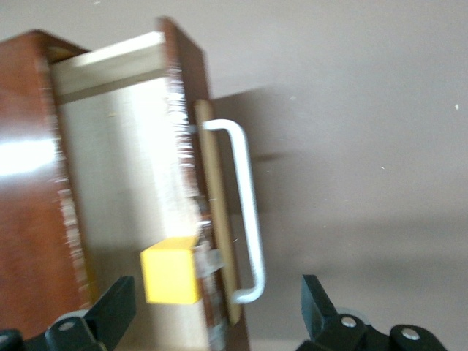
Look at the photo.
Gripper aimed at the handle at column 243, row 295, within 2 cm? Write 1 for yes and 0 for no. 0
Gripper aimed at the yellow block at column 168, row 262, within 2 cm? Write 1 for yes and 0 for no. 0
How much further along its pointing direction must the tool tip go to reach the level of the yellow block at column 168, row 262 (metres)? ~0.059 m.
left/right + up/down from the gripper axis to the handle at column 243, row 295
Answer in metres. 0.016 m to the right; 0.051 m down.
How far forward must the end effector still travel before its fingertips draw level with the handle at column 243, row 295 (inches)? ~3.4 in.
